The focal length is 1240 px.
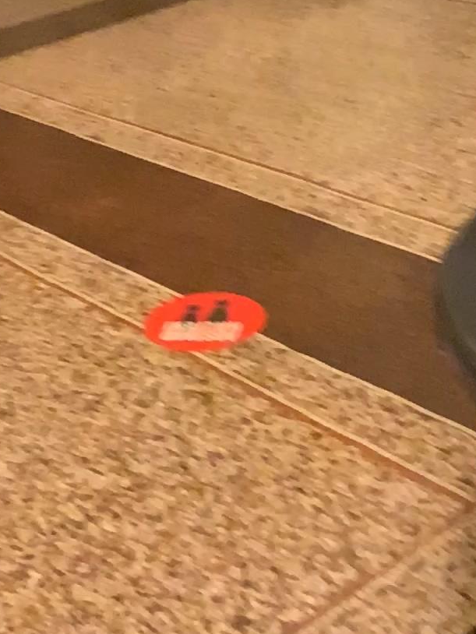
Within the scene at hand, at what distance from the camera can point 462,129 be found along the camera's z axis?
13.2ft

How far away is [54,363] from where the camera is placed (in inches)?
115

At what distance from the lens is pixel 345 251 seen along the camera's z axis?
3277 mm

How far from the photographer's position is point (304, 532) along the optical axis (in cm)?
227

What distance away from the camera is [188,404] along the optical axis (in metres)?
2.70

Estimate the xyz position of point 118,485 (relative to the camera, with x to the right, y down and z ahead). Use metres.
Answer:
(-0.24, 0.33, 2.45)

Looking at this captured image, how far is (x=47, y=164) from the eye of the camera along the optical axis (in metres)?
4.12

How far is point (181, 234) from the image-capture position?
11.4ft

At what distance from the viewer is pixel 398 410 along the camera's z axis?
2597 mm

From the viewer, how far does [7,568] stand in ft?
7.38
